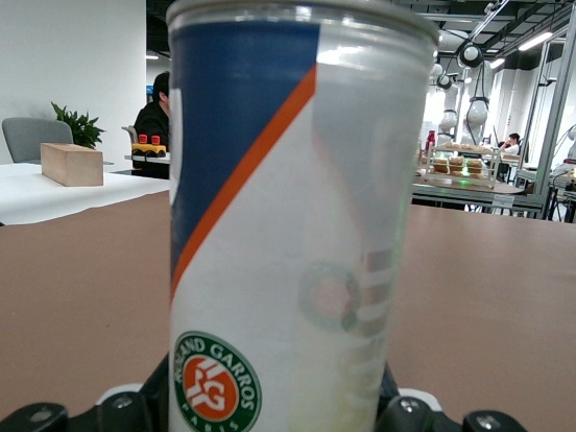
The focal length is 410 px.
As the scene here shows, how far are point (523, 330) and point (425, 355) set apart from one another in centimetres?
14.1

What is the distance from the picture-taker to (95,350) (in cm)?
32.6

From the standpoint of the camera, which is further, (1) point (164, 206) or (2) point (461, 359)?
(1) point (164, 206)

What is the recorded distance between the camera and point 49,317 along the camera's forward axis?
37.3 cm

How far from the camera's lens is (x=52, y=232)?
2.088 feet

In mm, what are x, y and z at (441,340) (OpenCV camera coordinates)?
(148, 120, 379)

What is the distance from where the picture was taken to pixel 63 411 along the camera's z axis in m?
0.109

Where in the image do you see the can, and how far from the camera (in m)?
(290, 233), 0.088 m

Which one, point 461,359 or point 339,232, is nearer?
point 339,232

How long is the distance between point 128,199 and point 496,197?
1.429m

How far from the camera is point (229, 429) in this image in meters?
0.100

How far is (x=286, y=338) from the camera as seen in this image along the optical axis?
0.305 ft

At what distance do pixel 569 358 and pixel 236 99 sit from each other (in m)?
0.419

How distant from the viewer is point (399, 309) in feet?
1.454

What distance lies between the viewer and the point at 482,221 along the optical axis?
0.999 meters

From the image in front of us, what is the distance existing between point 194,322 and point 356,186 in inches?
2.00

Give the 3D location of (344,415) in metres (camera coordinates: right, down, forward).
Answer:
(0.015, 0.052, 0.102)

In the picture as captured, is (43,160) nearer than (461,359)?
No
